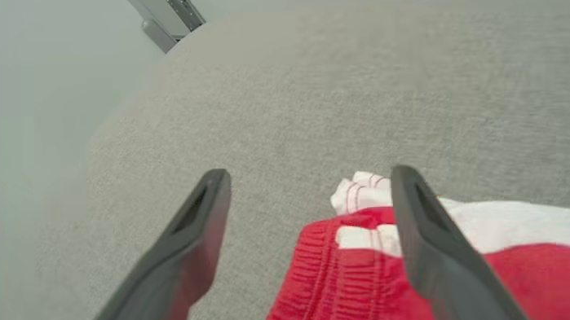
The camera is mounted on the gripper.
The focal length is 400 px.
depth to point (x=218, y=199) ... 3.9 inches.
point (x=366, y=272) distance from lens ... 6.3 inches.
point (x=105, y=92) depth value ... 39.3 inches.
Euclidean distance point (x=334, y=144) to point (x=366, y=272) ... 4.7 inches.
